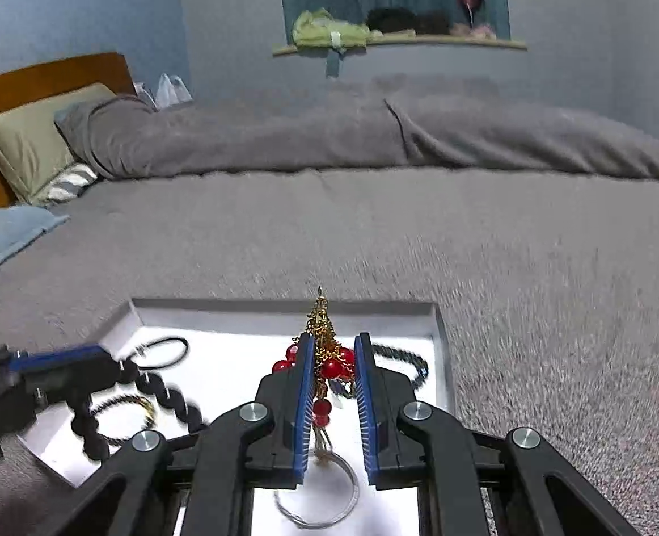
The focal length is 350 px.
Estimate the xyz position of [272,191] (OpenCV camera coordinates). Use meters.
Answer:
(-0.103, -0.139, 0.618)

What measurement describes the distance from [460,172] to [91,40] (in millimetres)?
1853

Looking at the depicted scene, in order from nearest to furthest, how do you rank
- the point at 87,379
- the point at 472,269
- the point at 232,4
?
the point at 87,379, the point at 472,269, the point at 232,4

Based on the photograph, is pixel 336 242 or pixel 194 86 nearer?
pixel 336 242

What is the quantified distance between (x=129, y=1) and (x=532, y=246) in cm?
230.3

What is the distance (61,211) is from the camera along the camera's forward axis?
757 millimetres

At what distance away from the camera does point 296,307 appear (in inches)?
10.73

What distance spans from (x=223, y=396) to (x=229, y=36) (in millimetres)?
2406

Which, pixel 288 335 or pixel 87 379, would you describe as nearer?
pixel 87 379

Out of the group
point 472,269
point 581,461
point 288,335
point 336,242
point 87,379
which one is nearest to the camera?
point 87,379

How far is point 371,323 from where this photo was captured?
0.262m

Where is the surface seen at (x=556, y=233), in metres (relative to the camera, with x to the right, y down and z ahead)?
(0.281, -0.041, 0.368)

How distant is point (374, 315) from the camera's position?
25.9cm

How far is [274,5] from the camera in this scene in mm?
1755

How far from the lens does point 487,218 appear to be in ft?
1.402

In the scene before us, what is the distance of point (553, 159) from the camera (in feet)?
1.774

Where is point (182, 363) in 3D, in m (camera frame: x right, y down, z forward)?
(-0.125, 0.082, 0.273)

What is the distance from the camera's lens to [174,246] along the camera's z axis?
47.5 cm

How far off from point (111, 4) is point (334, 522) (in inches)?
89.01

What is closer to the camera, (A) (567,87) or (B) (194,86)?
(A) (567,87)

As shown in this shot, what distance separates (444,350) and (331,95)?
0.990 m

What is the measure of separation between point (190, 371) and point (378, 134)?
0.556 meters

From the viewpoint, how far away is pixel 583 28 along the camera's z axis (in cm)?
135.9
